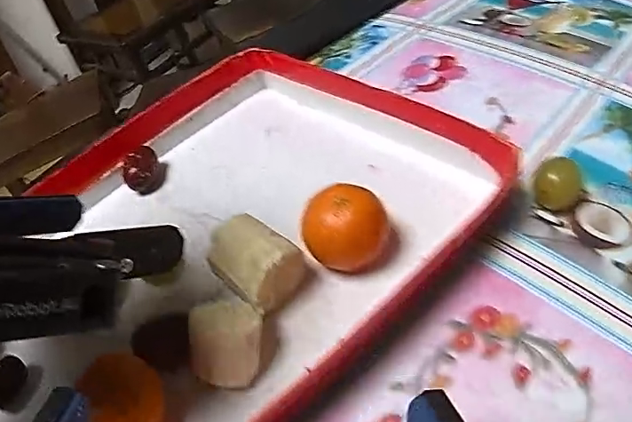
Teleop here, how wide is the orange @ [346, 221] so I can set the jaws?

approximately 36mm

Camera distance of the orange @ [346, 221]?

approximately 215mm

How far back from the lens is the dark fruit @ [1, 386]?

approximately 231mm

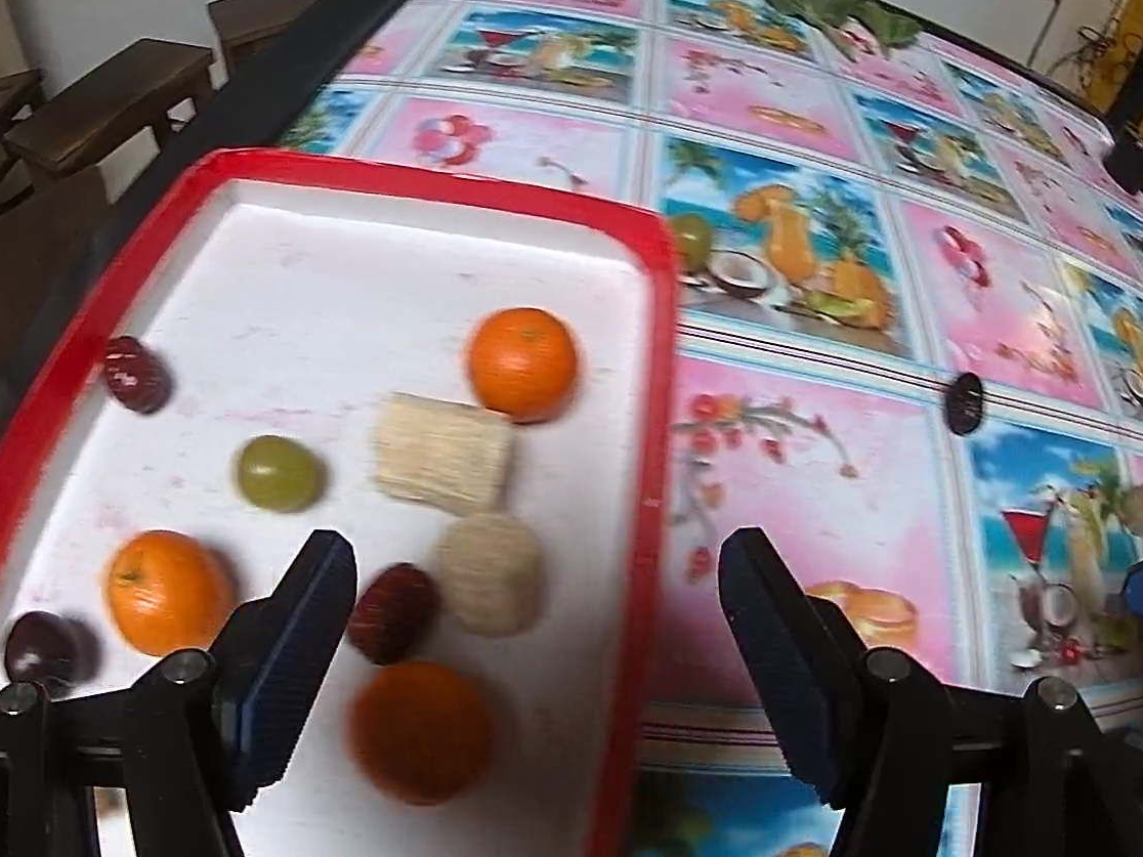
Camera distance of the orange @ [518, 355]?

approximately 190mm

